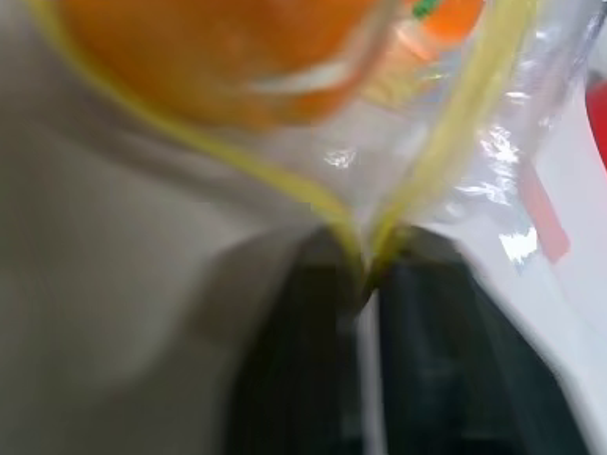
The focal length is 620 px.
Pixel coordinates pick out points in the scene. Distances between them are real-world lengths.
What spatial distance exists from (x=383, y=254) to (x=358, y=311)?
0.040 feet

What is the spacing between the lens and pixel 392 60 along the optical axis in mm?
119

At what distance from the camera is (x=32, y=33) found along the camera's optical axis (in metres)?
0.08

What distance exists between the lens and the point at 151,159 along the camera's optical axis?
0.279 ft

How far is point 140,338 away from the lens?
0.08m

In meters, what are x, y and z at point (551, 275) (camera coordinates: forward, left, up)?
(0.188, -0.075, -0.014)

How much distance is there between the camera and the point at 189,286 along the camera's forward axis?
0.278ft

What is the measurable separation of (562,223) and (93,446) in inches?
7.46

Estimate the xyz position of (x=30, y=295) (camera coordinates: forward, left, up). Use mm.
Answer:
(70, 31, -8)

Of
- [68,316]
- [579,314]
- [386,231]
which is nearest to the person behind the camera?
[68,316]

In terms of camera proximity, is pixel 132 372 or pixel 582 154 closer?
pixel 132 372

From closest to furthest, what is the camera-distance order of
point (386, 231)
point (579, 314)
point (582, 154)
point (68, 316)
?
point (68, 316) → point (386, 231) → point (579, 314) → point (582, 154)

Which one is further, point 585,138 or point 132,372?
point 585,138

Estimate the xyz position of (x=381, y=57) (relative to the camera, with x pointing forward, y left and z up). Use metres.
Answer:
(0.116, -0.015, 0.032)

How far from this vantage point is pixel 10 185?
0.07 metres

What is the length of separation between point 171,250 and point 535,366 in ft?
0.16

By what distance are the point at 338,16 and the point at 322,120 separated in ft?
0.06

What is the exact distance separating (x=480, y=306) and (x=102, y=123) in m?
0.05

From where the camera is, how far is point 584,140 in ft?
0.97

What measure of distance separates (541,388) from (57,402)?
5.2cm

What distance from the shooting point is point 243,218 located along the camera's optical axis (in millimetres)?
96

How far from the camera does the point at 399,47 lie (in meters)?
0.12

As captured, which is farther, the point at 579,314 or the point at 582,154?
the point at 582,154
